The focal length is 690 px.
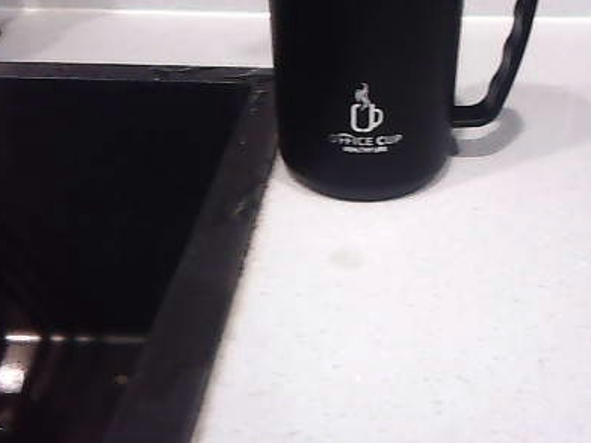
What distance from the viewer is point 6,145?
1.501ft

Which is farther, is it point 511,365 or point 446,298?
point 446,298

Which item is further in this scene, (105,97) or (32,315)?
(32,315)

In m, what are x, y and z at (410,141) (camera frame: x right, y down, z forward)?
(0.050, -0.035, 0.295)

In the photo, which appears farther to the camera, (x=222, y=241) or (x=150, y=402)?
(x=222, y=241)

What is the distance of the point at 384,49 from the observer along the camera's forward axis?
10.64 inches

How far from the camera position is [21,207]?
481 mm

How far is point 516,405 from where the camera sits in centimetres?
21.1

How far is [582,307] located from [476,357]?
0.049 meters

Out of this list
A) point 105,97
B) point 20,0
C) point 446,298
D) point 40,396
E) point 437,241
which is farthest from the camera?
point 20,0

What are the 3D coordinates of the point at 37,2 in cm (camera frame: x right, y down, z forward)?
(-19.4, -16.6, 54.8)

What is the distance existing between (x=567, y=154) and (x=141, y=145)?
0.258m

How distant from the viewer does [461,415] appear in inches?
8.27

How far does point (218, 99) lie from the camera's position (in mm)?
421

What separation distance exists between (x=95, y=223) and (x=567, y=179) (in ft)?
1.012

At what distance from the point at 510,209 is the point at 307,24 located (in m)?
0.120

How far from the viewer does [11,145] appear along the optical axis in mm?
457

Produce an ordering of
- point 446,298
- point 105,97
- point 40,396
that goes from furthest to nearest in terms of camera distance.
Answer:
point 40,396 → point 105,97 → point 446,298

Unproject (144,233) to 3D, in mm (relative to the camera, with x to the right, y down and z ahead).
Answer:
(-101, 8, 479)

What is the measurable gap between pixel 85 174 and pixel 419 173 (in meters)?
0.244

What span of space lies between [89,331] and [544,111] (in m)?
0.359

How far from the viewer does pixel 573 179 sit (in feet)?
1.046

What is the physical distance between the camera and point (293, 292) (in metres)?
0.263
